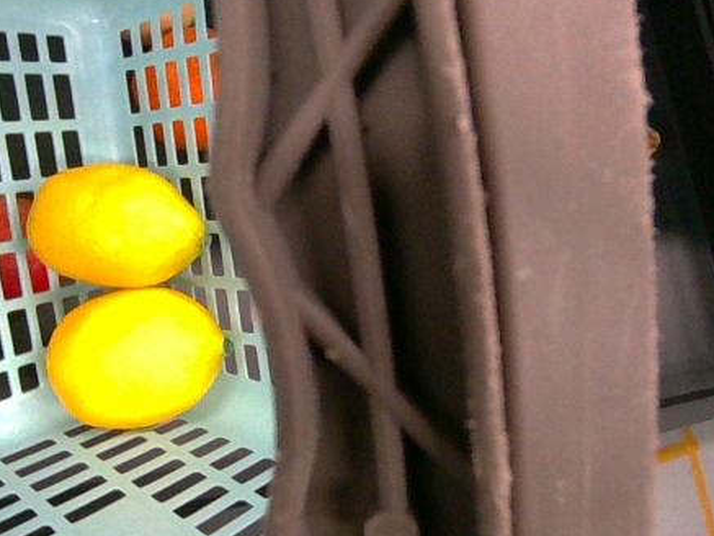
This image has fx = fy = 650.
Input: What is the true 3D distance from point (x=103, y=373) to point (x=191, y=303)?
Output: About 4.9 cm, straight-line.
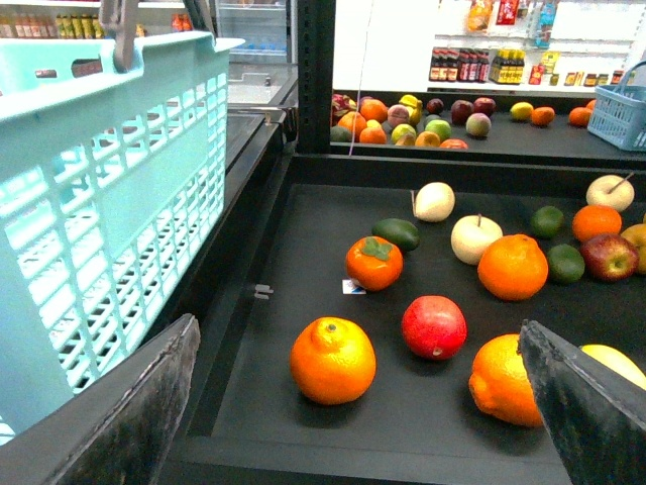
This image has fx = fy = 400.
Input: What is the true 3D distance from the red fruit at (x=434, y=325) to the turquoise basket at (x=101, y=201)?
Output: About 40.5 cm, straight-line.
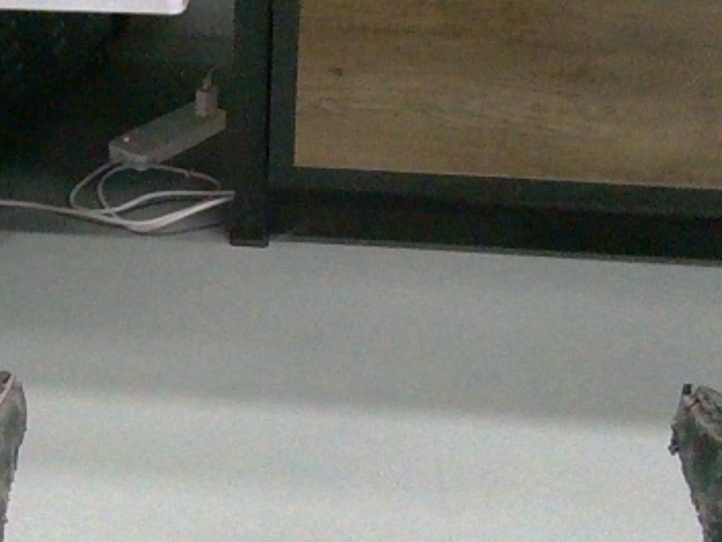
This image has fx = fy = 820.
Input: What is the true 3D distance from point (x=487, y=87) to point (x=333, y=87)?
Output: About 17.4 cm, straight-line.
